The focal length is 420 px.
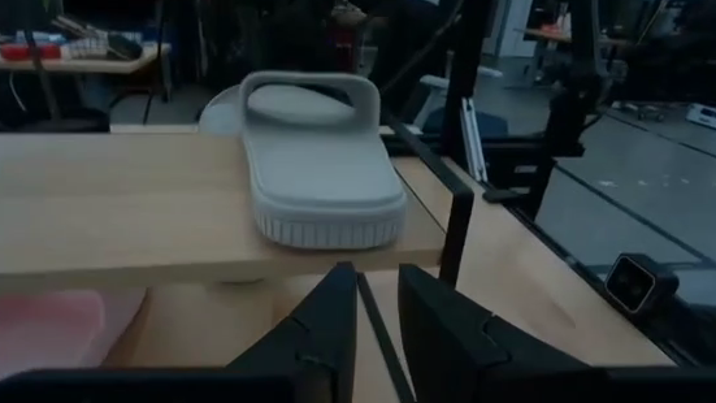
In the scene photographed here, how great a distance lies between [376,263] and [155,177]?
0.159 meters

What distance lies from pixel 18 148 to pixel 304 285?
0.261 metres

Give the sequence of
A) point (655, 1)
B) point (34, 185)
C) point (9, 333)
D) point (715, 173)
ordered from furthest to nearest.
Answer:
point (655, 1), point (715, 173), point (9, 333), point (34, 185)

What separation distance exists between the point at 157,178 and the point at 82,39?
2.299m

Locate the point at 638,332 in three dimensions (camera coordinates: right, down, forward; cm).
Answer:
(26.2, 12.3, 39.9)

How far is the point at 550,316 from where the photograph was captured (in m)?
0.409

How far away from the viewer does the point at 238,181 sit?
276 millimetres

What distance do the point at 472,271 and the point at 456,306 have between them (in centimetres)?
40.6

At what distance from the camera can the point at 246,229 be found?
8.70 inches

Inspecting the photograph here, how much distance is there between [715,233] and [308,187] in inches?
122.55

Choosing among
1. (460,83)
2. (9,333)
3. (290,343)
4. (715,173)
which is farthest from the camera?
(715,173)

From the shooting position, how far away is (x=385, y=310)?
15.52 inches

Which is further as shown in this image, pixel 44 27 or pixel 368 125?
pixel 44 27

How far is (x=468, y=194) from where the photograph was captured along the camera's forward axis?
207 millimetres

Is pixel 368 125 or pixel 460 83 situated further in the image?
pixel 460 83

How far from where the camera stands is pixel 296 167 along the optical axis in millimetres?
229

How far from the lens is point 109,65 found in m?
1.788

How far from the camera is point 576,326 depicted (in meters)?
0.399

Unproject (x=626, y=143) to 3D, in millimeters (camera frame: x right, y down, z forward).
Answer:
(2513, -538, 4034)

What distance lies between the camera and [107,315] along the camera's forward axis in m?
0.313

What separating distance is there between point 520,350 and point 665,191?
3.659m

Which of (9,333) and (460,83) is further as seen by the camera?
(460,83)

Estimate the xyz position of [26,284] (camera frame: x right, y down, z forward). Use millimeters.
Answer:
(-143, 36, 173)
